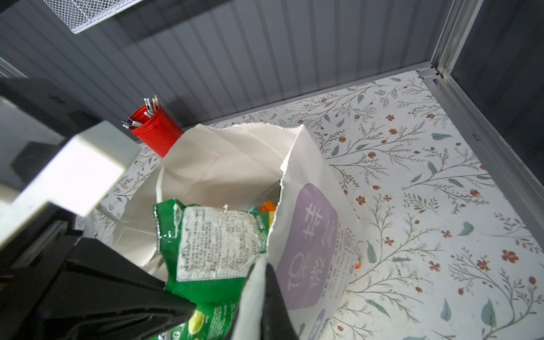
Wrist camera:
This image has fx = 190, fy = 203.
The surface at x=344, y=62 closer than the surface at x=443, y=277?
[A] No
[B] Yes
[A]
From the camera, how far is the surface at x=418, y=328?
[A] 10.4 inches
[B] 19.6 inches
[A]
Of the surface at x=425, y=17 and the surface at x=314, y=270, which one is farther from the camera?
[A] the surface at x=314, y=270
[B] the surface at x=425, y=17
[B]
